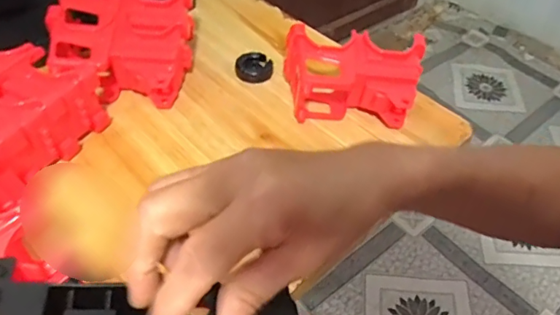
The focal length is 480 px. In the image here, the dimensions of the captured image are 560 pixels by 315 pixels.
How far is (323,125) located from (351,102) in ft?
0.15

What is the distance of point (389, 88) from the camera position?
506 millimetres

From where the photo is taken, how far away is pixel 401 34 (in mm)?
1642

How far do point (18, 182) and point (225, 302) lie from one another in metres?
0.29

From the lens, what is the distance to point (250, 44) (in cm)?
63.5

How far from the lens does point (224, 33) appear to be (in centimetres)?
65.2

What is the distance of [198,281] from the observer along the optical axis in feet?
0.64

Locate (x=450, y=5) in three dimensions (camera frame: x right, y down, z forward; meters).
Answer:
(0.627, -0.560, 1.761)

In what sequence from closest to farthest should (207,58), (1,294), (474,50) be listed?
(1,294), (207,58), (474,50)

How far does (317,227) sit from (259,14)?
53.7cm

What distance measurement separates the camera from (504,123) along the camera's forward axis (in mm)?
1389

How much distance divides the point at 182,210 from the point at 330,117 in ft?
1.21

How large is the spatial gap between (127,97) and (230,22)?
7.76 inches

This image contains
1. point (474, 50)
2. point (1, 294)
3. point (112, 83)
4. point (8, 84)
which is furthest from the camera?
point (474, 50)

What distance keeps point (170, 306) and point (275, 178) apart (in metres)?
0.07

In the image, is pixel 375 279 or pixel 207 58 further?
pixel 375 279

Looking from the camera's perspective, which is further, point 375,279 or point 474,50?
point 474,50

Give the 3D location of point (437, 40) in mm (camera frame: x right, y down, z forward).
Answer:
(555, -411, 1680)

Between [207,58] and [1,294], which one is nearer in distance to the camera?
[1,294]

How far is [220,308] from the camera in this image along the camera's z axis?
0.21 metres

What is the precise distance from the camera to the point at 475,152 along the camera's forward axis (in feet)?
0.94

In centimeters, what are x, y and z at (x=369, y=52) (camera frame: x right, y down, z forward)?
(9.7, -11.4, 51.6)

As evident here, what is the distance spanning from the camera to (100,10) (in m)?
0.53
